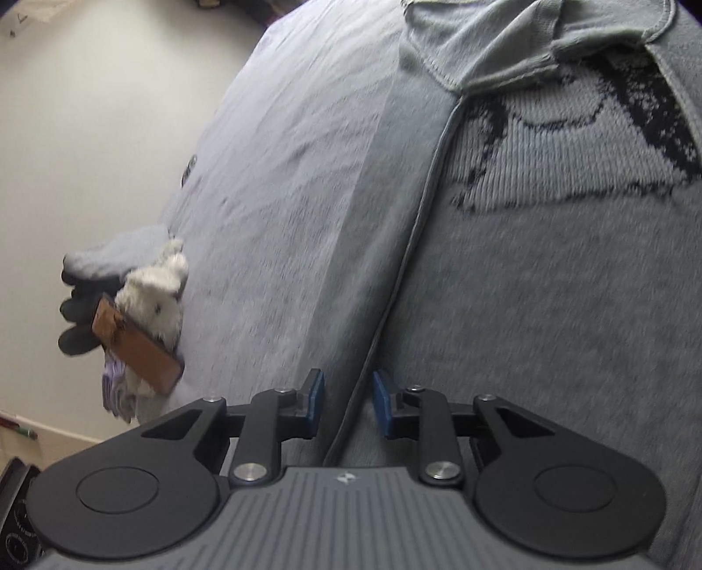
depth to the spot at (582,423) - 9 cm.
farther from viewpoint the spot at (445,83) vs the spot at (542,165) - The spot at (445,83).
distance camera to the spot at (239,165) - 50 cm.
Euclidean distance the spot at (436,147) to the spot at (239,165) - 41 cm.
the spot at (436,147) depth (from camera) - 19 cm.
